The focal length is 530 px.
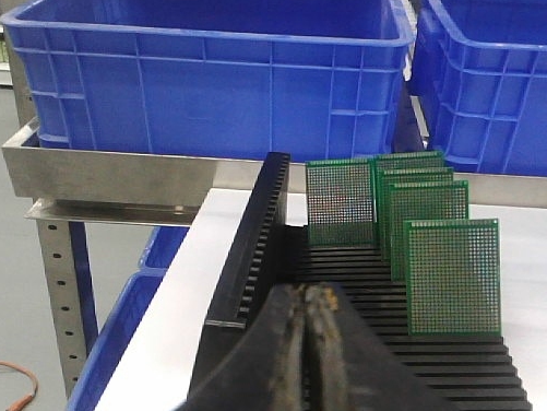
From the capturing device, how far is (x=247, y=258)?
31.1 centimetres

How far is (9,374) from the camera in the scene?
143.4 centimetres

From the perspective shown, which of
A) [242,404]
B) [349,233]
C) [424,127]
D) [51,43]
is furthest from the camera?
[424,127]

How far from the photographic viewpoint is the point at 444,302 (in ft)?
1.139

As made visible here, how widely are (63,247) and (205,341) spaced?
0.653 metres

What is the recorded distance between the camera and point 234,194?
615 millimetres

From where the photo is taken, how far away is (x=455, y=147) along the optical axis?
0.591 metres

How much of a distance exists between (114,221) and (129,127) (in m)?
0.127

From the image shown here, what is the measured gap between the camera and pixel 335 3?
800 millimetres

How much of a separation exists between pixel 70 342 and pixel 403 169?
71.8 centimetres

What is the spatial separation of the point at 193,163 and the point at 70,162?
14.2 centimetres

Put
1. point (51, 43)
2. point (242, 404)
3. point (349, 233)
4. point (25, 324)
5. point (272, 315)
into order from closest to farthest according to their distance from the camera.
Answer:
1. point (242, 404)
2. point (272, 315)
3. point (349, 233)
4. point (51, 43)
5. point (25, 324)

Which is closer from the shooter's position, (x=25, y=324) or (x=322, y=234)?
(x=322, y=234)

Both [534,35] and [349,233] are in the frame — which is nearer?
[349,233]

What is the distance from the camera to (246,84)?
56.7 cm

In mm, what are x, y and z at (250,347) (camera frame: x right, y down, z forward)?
(-4, 24, 91)

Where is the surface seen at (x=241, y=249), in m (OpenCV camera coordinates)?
(-0.019, 0.026, 0.322)

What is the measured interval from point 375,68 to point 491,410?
356mm

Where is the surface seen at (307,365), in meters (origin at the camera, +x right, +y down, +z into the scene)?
(0.007, 0.034, 0.116)

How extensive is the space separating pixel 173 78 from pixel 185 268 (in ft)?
0.704

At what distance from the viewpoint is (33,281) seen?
1808 mm

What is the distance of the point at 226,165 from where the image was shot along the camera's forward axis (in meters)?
0.615

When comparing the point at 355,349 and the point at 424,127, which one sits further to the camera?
the point at 424,127
